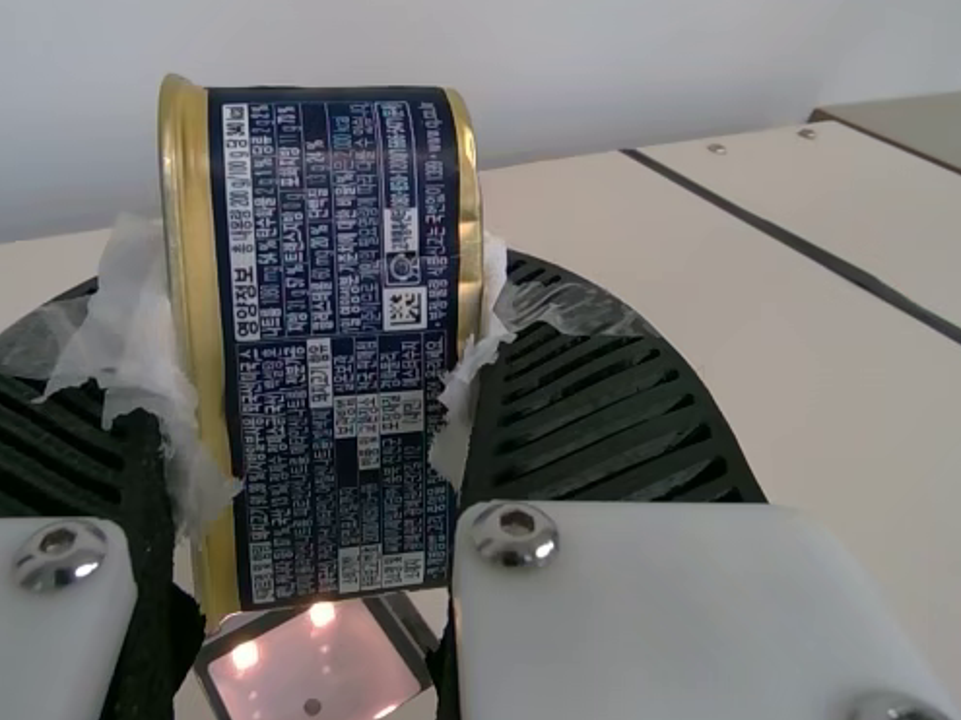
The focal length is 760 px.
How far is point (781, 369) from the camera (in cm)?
34.9
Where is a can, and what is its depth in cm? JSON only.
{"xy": [325, 224], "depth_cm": 10.5}
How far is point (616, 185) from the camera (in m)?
0.482
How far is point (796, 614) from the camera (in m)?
0.062
